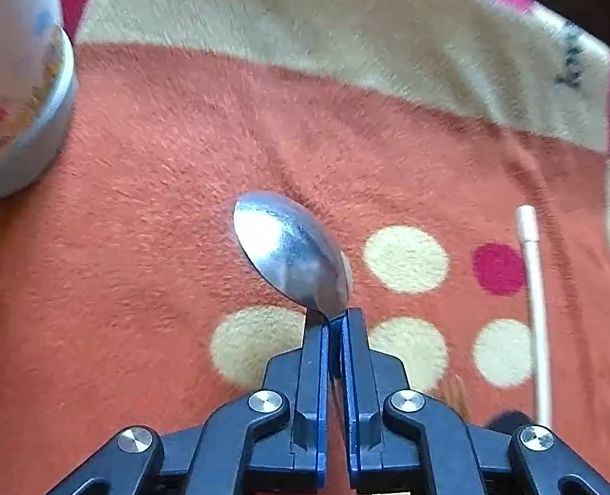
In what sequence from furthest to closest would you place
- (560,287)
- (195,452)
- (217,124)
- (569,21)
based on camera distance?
(569,21), (560,287), (217,124), (195,452)

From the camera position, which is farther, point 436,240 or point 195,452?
point 436,240

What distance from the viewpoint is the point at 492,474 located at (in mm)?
65

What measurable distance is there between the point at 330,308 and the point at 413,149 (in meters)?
0.11

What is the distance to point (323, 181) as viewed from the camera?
176 millimetres

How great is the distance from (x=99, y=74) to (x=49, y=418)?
0.474 feet

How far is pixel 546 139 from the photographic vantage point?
0.22 meters

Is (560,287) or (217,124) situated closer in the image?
(217,124)

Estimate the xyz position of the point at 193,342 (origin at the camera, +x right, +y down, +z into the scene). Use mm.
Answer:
(-38, 33, 137)

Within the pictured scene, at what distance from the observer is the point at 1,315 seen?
0.12 m

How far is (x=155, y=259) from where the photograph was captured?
0.14 meters

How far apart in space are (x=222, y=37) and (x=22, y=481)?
203mm

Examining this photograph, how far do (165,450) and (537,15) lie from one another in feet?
0.97

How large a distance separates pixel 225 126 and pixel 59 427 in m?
0.14

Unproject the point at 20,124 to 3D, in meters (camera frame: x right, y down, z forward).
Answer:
(-0.099, -0.040, 0.115)

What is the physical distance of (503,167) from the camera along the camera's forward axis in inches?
8.31

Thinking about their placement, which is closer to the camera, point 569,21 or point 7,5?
point 7,5

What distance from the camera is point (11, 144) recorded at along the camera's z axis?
0.12m

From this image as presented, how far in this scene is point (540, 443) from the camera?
0.06 meters

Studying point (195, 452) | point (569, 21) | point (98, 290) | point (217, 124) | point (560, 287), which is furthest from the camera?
point (569, 21)

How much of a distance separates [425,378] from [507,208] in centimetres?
10.5

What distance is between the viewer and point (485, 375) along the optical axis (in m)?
0.16

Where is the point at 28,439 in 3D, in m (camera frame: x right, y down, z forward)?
(-0.093, 0.065, 0.106)
